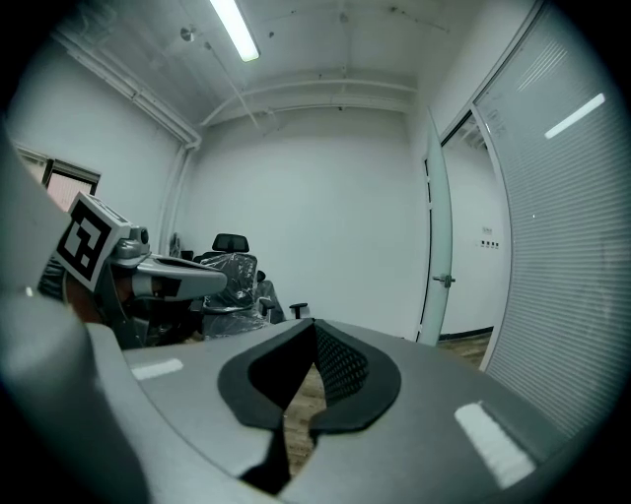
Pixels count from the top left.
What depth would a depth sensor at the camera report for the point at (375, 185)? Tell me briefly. It's 1.65 meters away.
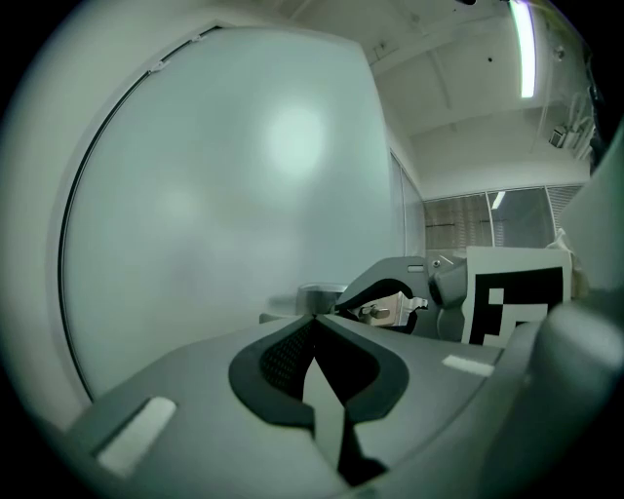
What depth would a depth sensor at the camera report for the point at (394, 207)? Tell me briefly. It's 1.22 meters away.
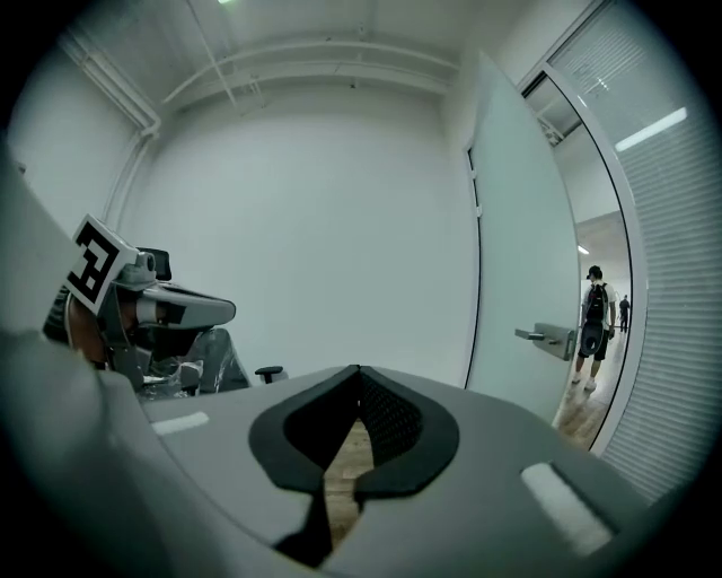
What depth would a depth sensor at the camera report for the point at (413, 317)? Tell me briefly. It's 1.13 meters away.
